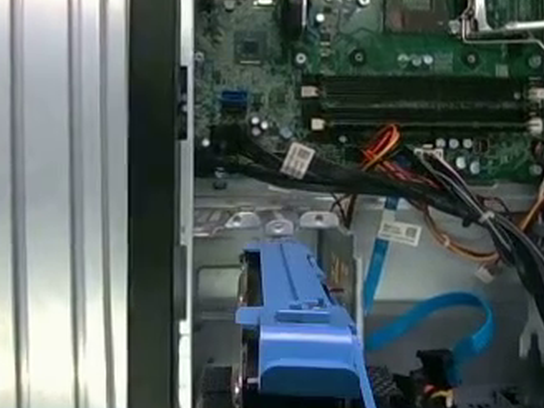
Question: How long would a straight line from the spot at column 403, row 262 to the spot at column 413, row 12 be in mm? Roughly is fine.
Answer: 169 millimeters

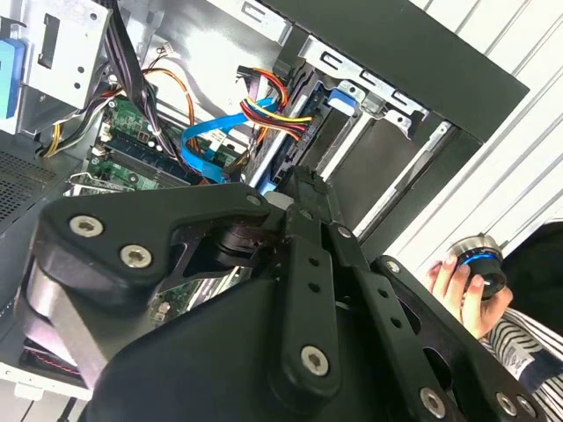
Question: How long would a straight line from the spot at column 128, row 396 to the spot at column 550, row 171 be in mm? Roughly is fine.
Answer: 501 millimeters

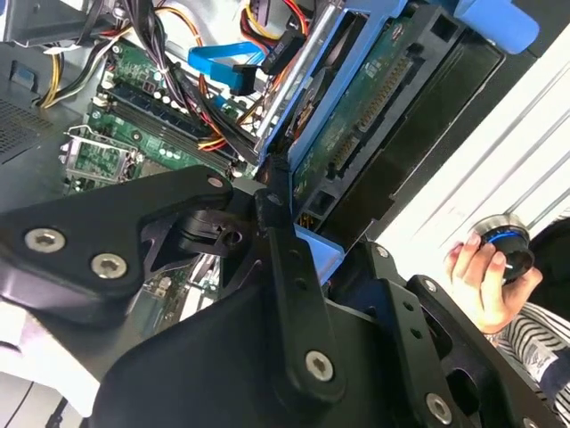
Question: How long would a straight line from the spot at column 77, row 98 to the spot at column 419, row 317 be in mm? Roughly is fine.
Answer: 395 millimeters

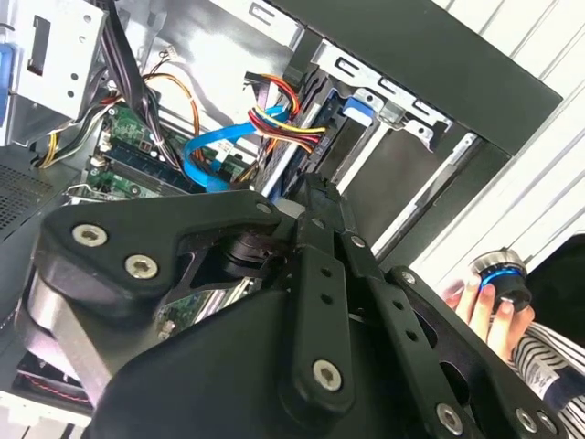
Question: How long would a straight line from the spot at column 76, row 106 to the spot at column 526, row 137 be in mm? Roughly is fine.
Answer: 242 millimeters

